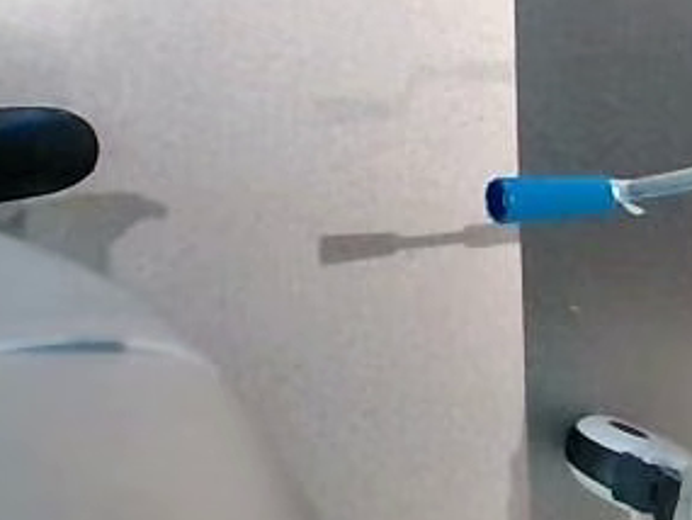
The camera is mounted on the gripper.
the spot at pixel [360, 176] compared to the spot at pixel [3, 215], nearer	The spot at pixel [3, 215].
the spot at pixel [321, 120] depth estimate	71.0 centimetres.
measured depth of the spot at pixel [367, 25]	71.8 centimetres.
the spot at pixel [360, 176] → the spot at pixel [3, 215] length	31.5 centimetres.
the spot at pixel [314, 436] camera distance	74.9 centimetres.
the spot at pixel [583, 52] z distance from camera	85.7 centimetres.
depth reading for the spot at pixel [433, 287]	79.5 centimetres.
